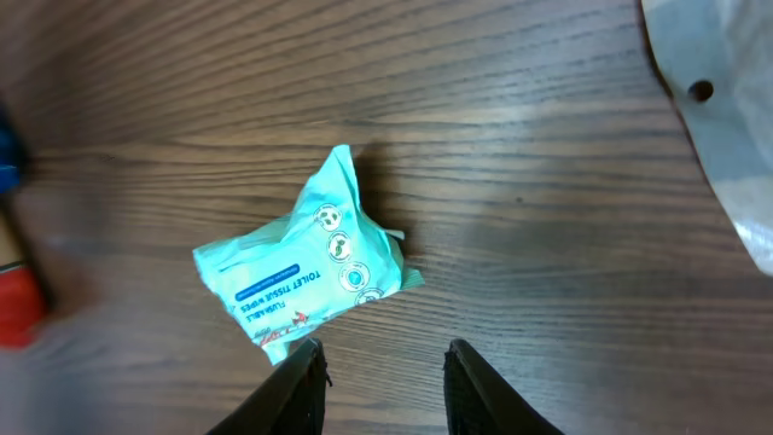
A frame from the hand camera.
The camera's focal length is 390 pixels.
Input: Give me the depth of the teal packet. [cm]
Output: 18.4 cm
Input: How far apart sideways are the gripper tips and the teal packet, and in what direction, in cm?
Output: left by 3.2 cm
